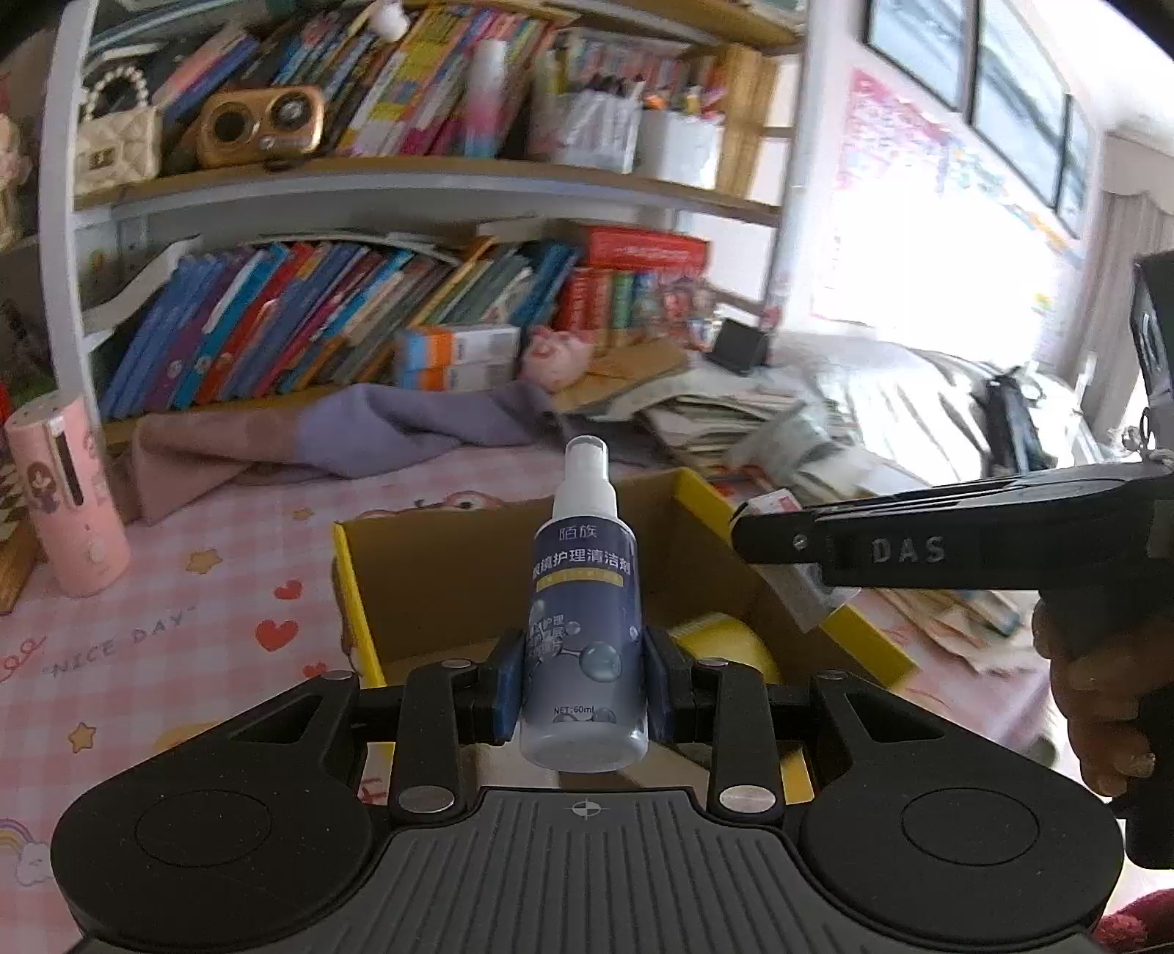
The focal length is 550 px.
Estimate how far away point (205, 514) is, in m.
0.453
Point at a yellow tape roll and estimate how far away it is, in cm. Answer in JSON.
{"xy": [723, 643], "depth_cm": 29.5}
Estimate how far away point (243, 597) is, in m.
0.375
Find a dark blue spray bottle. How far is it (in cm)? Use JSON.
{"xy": [584, 632], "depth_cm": 12.5}
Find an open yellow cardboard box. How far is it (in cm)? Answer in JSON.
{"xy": [705, 507], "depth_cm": 37.0}
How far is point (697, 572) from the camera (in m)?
0.387
